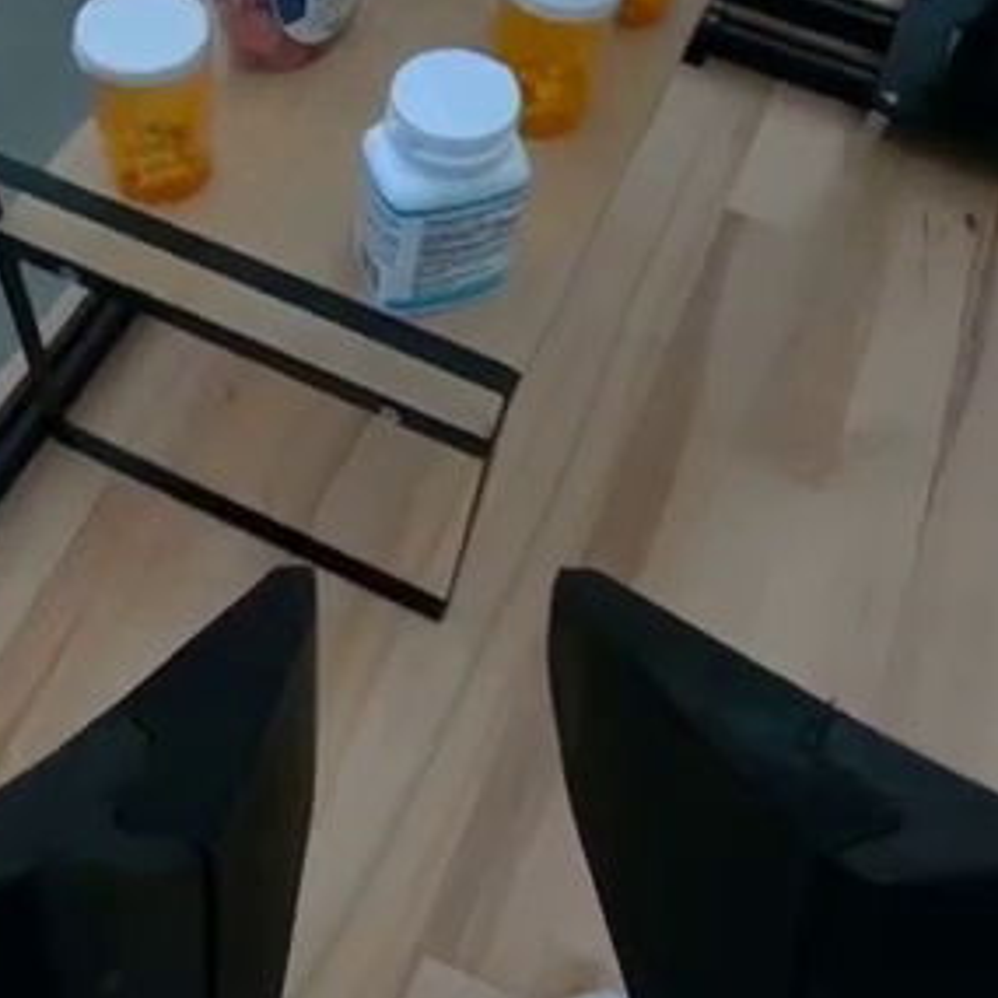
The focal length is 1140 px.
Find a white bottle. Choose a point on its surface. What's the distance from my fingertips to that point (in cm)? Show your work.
Where the fingertips would meet: at (452, 633), depth ≈ 11.0 cm
White bottle: at (446, 155), depth ≈ 33.6 cm
Forward = object depth − fingertip depth = 33.6 − 11.0 = 22.6 cm
Right of the fingertips ≈ 1.9 cm
Down from the fingertips ≈ -10.2 cm
Distance = √(forward² + right² + down²) = √(22.6² + 1.9² + (-10.2)²) = 24.9 cm
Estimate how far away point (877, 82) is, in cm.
66.4
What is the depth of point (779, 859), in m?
0.065
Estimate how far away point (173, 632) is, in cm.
48.9
